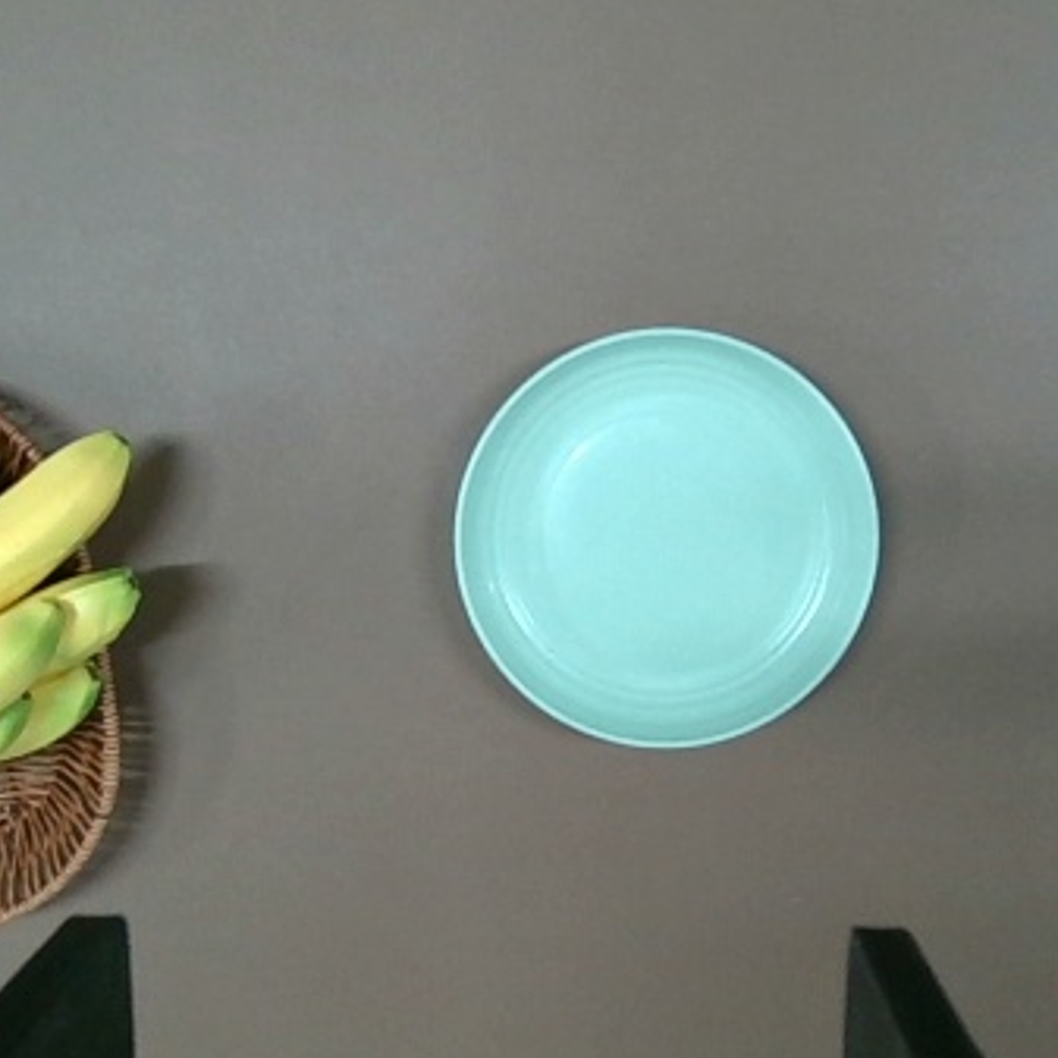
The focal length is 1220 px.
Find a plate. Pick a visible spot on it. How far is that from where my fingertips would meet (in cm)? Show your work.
Where the fingertips would meet: pixel (492, 994), depth ≈ 16.4 cm
Plate: pixel (667, 519), depth ≈ 58.8 cm
Forward = object depth - fingertip depth = 58.8 - 16.4 = 42.4 cm
Right of the fingertips ≈ 5.8 cm
Down from the fingertips ≈ -7.0 cm
Straight-line distance = sqrt(forward^2 + right^2 + down^2) = sqrt(42.4^2 + 5.8^2 + (-7.0)^2) = 43.4 cm
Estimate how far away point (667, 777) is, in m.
0.609
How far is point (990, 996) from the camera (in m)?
0.619
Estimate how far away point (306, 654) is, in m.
0.607
